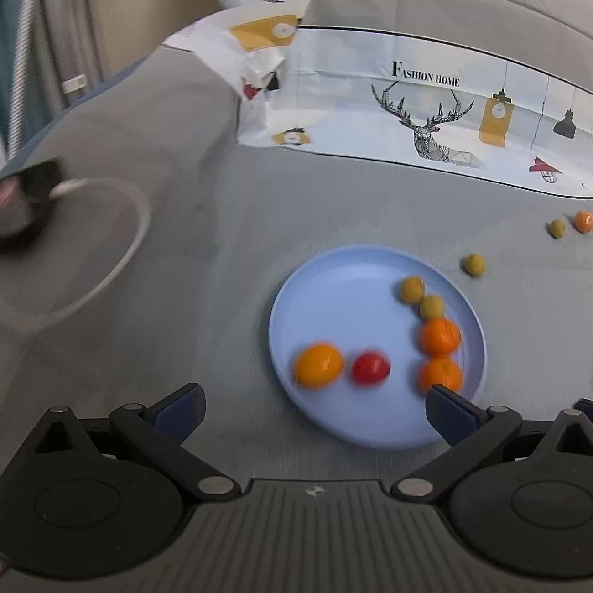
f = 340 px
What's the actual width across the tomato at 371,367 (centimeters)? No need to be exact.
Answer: 3 centimeters, roughly.
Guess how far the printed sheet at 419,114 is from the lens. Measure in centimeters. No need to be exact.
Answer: Roughly 53 centimeters from the viewpoint.
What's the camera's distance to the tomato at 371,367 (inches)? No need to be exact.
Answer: 10 inches, roughly.
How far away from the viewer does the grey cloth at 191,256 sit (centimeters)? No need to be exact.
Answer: Roughly 29 centimeters from the viewpoint.
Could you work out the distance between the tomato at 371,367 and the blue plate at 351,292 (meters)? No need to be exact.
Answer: roughly 0.09 meters
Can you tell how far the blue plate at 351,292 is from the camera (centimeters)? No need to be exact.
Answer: Roughly 32 centimeters.
